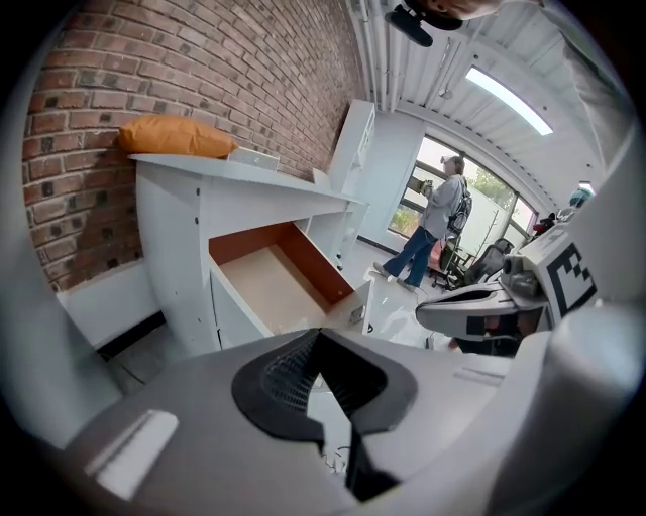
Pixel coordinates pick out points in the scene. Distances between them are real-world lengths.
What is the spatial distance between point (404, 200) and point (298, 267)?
125.96 inches

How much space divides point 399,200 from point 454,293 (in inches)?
122.19

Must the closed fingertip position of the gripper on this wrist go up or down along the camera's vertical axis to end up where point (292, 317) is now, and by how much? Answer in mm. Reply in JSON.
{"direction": "down", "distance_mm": 94}

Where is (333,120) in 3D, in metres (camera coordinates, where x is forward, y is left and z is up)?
(1.307, -0.156, 1.486)

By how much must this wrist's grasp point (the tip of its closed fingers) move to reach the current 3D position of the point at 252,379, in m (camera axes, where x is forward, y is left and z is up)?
(-0.060, 0.035, 0.003)

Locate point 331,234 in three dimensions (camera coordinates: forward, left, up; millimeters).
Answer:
(963, -79, 151)

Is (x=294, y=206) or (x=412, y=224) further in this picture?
(x=412, y=224)

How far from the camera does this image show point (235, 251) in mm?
323

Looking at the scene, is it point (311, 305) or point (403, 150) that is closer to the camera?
point (311, 305)

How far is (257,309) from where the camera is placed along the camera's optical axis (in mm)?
306

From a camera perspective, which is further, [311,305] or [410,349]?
[311,305]

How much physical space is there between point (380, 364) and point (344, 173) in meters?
1.903

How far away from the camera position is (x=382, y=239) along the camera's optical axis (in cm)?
297.3

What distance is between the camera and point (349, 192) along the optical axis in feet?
7.474

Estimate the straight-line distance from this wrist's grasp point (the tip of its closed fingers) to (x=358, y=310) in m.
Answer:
0.218

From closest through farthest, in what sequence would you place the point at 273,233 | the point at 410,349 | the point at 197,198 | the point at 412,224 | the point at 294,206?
the point at 410,349 → the point at 197,198 → the point at 294,206 → the point at 273,233 → the point at 412,224

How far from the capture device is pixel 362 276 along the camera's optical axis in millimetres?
1713

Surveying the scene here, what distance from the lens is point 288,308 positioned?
364 millimetres

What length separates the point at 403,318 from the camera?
1309 mm

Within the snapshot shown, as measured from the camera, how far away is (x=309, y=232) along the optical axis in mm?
1012

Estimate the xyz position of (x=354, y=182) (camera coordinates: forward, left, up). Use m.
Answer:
(2.266, -0.572, 1.207)

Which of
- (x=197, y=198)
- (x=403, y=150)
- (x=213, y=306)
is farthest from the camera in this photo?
(x=403, y=150)

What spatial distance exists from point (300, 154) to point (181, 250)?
1.284m

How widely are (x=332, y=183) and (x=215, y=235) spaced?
178.9cm

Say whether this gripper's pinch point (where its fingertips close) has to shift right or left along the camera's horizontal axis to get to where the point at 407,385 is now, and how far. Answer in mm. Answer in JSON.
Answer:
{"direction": "right", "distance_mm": 27}

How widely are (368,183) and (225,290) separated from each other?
3.091m

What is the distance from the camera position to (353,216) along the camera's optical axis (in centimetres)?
174.0
